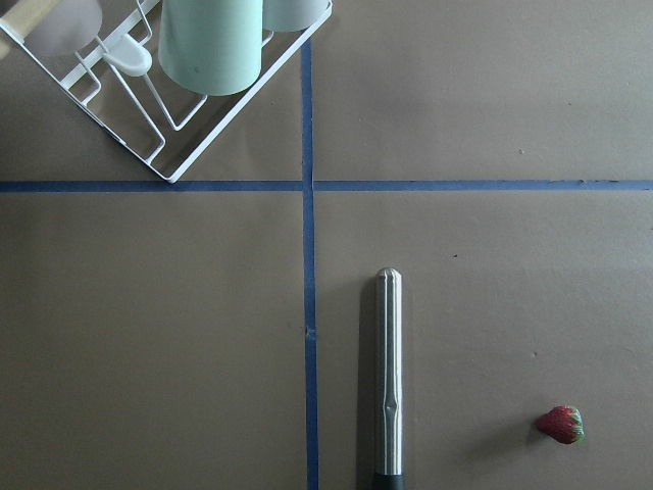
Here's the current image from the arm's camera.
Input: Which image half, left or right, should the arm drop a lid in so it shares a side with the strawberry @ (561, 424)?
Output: Right
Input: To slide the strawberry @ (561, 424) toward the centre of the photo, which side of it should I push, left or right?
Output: Right
